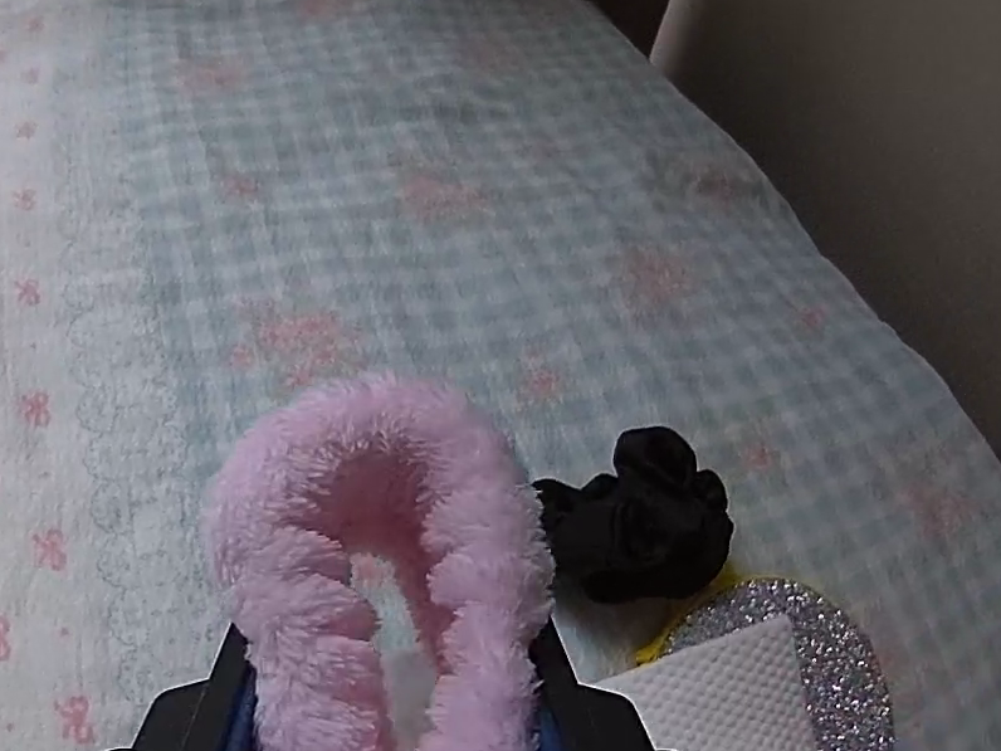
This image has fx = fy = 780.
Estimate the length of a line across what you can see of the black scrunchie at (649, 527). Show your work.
True span ≈ 5.3 cm
Edge pixels: (619, 437), (652, 596)
Span in pixels = sqrt((652 - 619)^2 + (596 - 437)^2) = 162 px
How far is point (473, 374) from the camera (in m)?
0.307
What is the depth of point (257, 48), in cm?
42.4
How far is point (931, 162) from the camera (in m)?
0.449
